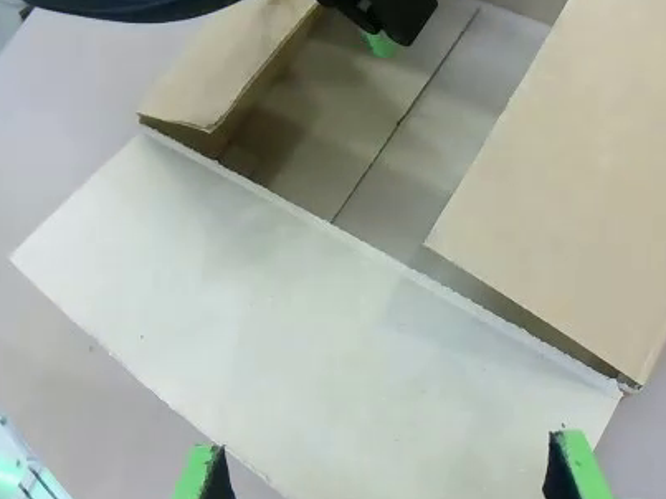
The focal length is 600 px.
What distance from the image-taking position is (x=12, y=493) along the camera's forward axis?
0.61 meters

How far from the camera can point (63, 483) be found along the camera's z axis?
44.4cm

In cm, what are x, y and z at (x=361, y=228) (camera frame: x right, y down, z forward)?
(2.0, -1.5, 43.0)

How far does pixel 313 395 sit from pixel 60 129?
0.45 m

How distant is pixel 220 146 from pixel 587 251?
31.9 centimetres

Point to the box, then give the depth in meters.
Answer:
(328, 354), 0.287 meters

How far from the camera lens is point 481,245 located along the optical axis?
0.26 meters

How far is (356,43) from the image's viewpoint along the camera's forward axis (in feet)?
1.60

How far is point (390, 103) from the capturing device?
1.505 ft

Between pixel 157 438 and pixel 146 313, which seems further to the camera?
pixel 157 438

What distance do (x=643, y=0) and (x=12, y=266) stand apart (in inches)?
22.47

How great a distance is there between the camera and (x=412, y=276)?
0.31m

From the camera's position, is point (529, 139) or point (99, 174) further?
point (99, 174)

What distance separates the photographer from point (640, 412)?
33.6 cm

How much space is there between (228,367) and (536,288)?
0.15 meters

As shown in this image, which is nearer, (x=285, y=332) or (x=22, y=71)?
(x=285, y=332)

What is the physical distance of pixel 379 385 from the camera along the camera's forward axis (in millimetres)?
275

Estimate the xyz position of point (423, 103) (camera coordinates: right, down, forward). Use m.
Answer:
(0.069, -0.113, 0.450)
